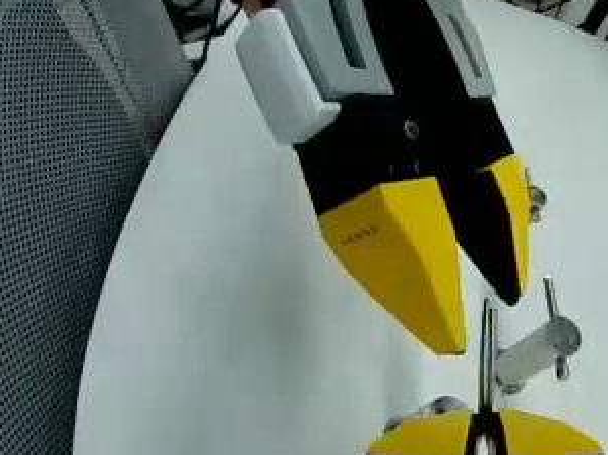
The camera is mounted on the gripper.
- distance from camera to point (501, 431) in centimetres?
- Approx. 9.2 centimetres.
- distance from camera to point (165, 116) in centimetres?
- Approx. 31.8 centimetres.
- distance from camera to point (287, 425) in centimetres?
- Approx. 19.6 centimetres.
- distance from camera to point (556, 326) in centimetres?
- Approx. 15.8 centimetres.
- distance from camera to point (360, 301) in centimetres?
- Approx. 23.3 centimetres.
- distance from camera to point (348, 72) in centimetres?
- Approx. 9.6 centimetres.
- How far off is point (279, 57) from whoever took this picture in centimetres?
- Approx. 9.3 centimetres.
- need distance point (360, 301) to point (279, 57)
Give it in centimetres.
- Approx. 16.4 centimetres.
